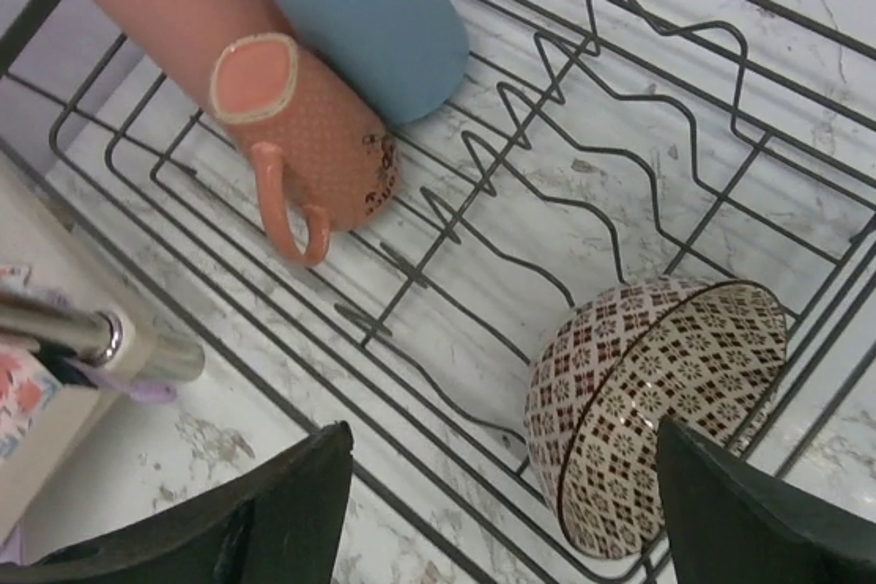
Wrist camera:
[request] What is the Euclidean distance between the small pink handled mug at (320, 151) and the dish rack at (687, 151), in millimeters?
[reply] 187 millimeters
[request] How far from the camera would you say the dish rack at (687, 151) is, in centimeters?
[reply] 32.6 centimeters
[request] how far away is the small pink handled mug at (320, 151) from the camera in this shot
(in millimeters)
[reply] 285 millimeters
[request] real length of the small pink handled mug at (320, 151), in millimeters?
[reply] 98 millimeters
